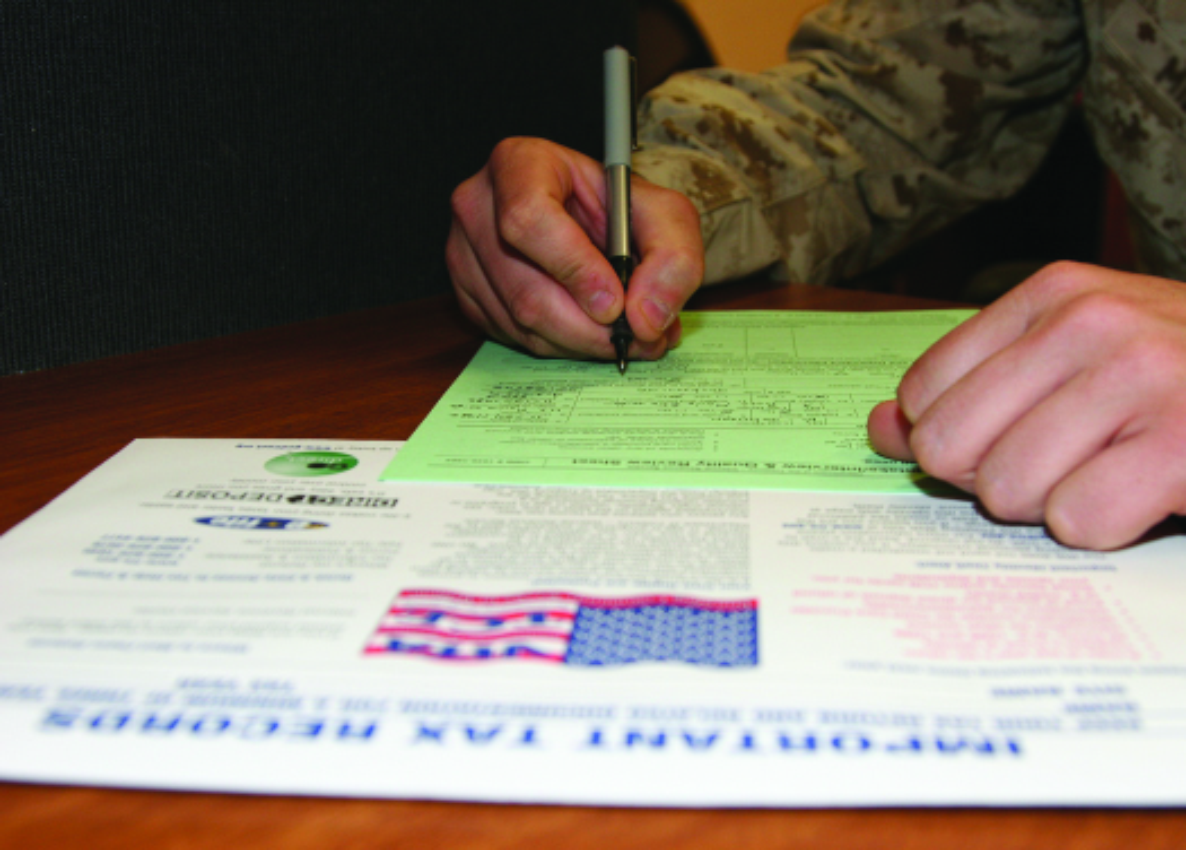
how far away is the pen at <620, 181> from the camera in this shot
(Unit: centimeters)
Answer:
Roughly 53.1 cm
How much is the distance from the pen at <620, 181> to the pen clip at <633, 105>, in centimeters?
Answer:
Roughly 5.1 cm
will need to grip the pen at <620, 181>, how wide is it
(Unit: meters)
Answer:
Roughly 0.010 m
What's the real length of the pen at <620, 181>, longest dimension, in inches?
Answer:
Roughly 5.6 in
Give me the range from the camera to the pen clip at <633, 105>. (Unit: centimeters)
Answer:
Roughly 56.0 cm
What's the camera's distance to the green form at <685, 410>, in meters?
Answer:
Roughly 0.465 m
